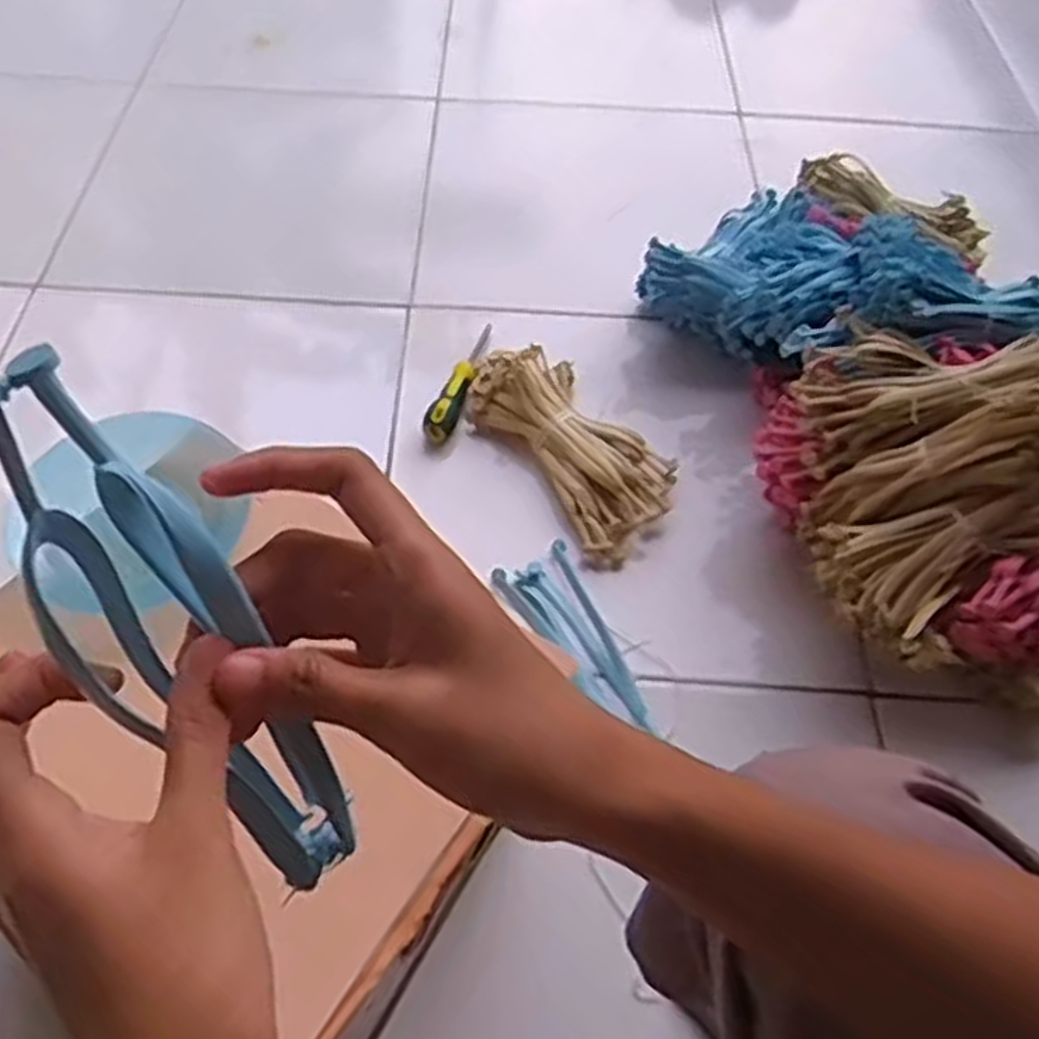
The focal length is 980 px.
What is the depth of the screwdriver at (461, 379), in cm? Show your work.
Edge pixels: (489, 323), (430, 447)
Physical span parallel to the image plane ≈ 13.3 cm
Span in the image = sqrt((489 - 430)^2 + (447 - 323)^2) = 137 px
Depth = focal length * physical span / span in the image = 980 * 13.3 / 137 = 95.1 cm
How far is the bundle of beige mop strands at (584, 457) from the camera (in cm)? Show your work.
Edge pixels: (479, 366), (652, 529)
Physical span parallel to the image plane ≈ 21.7 cm
Span in the image = sqrt((652 - 479)^2 + (529 - 366)^2) = 238 px
Depth = focal length * physical span / span in the image = 980 * 21.7 / 238 = 89.4 cm
